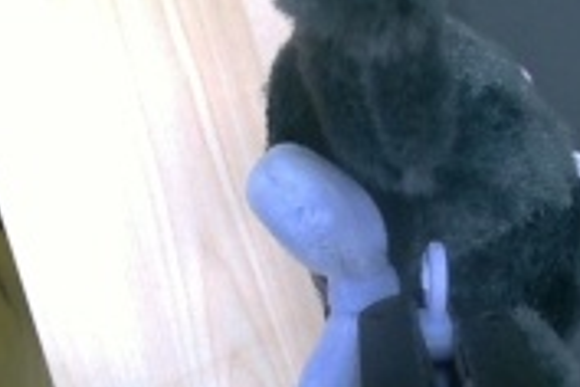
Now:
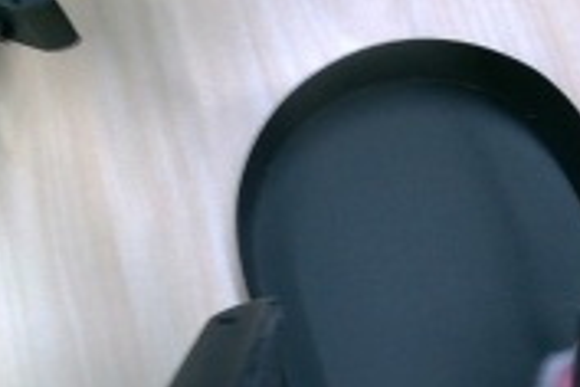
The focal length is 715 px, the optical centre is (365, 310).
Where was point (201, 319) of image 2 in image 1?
hidden
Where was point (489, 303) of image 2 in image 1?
out of view
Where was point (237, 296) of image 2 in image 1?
hidden
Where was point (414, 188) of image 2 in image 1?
out of view
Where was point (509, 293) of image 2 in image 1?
out of view
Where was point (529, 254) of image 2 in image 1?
out of view
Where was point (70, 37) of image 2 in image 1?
out of view
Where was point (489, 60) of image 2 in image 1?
out of view
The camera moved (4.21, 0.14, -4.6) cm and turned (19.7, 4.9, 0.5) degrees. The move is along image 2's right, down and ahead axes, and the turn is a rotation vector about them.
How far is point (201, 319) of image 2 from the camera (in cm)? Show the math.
Same point in image 1: hidden, so can't triangulate
Depth by eye ≈ 30.1 cm
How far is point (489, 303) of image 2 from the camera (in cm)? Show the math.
Same point in image 1: out of view, so can't triangulate
Depth by eye ≈ 30.0 cm
